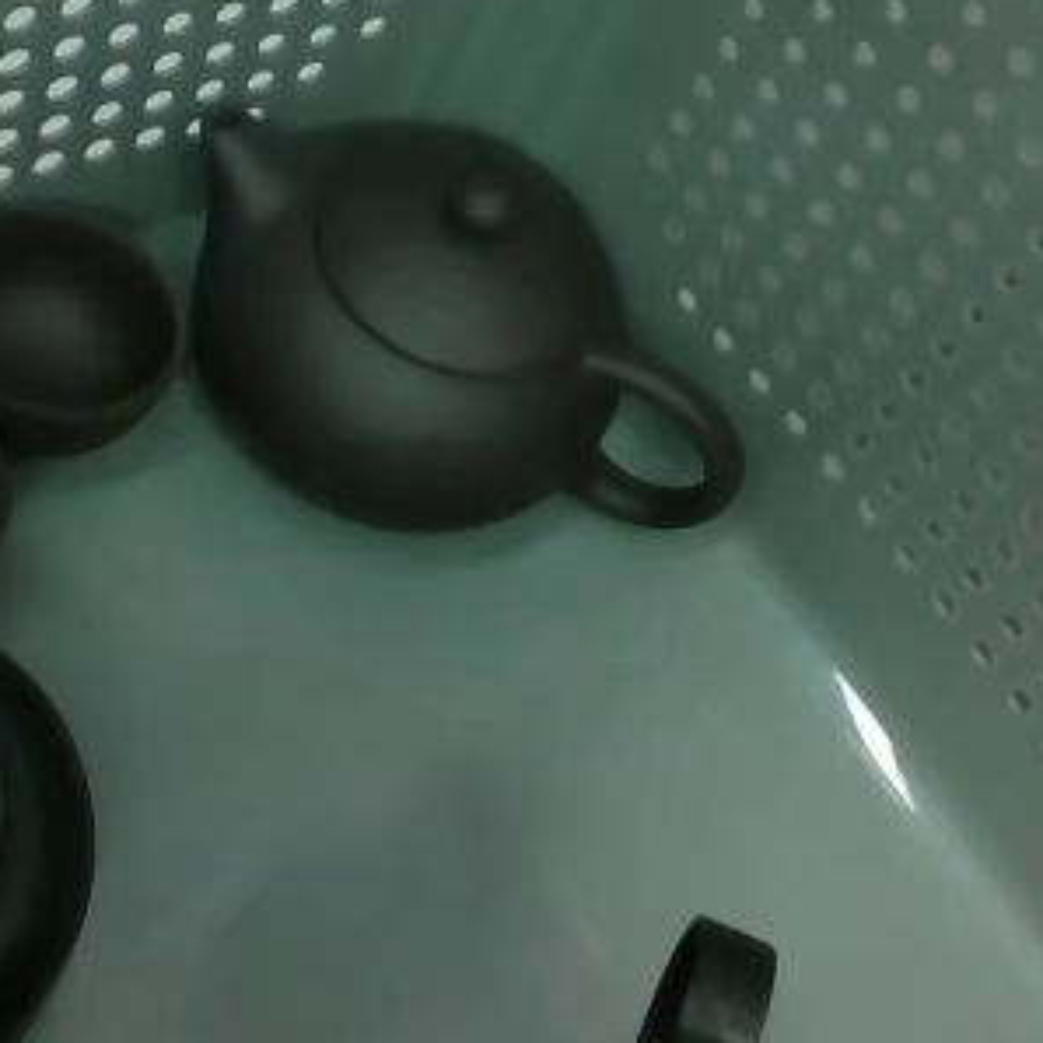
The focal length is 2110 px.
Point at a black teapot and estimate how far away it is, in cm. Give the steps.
Position in the image: (411, 309)
Edge pixels: (460, 526), (482, 134)
Size in pixels = √((482 - 460)² + (526 - 134)²) = 393 px
True size ≈ 7.4 cm
Depth = focal length × true size / size in pixels = 2110 × 7.4 / 393 = 39.7 cm
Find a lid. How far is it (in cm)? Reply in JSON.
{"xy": [463, 257], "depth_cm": 37.7}
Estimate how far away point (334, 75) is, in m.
0.40
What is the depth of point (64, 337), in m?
0.39
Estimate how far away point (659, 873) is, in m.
0.37
